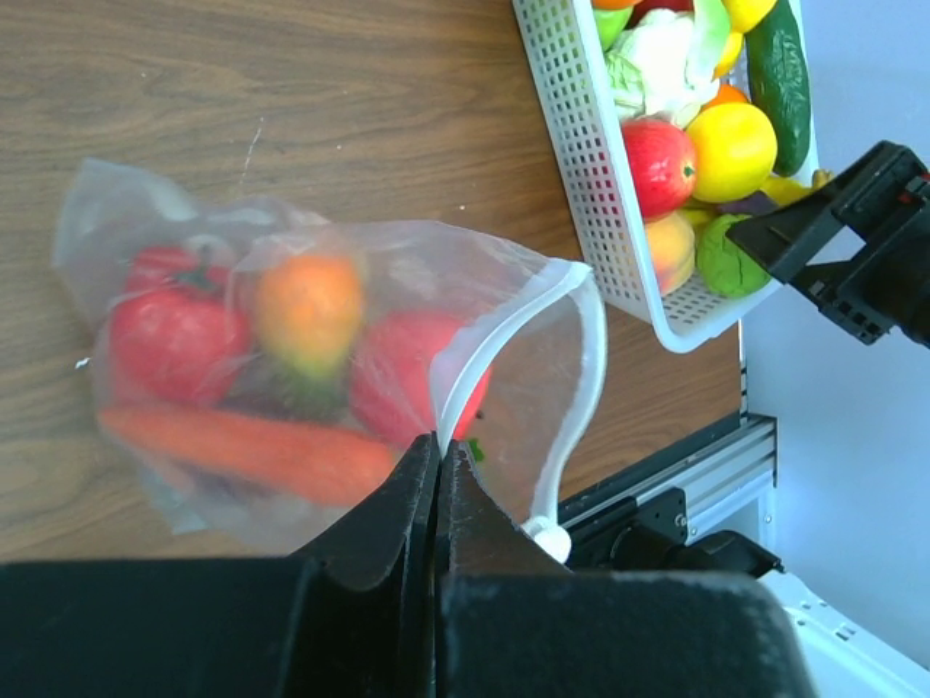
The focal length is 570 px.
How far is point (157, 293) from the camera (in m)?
0.279
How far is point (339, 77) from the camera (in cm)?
37.9
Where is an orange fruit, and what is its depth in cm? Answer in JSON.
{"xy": [310, 307], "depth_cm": 25.0}
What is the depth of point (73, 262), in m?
0.305
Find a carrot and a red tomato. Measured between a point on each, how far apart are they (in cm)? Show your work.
Carrot: at (247, 450), depth ≈ 25.4 cm
Red tomato: at (169, 329), depth ≈ 26.9 cm
Difference in the image plane ≈ 7.0 cm
Depth difference = 26.9 - 25.4 = 1.5 cm
Distance = √(difference in the image plane² + depth difference²) = √(7.0² + 1.5²) = 7.2 cm
